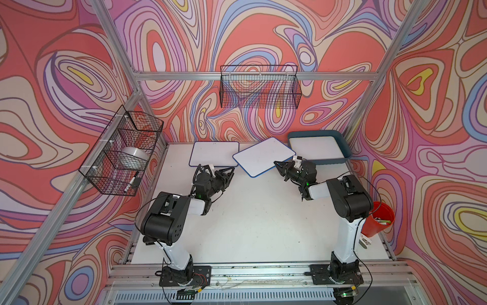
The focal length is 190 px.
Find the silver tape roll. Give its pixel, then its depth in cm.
(136, 158), 70.8 cm
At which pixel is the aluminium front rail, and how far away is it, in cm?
(121, 277), 75.9 cm
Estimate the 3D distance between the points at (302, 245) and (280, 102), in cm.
73.6
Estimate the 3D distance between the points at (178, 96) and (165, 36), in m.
0.281
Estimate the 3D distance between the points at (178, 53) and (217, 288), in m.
1.015
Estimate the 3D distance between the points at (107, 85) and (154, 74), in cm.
22.3
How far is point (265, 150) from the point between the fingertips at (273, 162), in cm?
12.2
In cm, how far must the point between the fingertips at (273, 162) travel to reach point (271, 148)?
12.8
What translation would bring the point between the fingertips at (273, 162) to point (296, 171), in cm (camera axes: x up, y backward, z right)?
-4.1, 8.6, 9.8
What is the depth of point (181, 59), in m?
0.873
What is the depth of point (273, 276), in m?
0.757
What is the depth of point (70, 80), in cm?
59.4
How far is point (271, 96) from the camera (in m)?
1.032
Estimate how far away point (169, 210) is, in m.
0.551
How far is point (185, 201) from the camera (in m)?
0.526
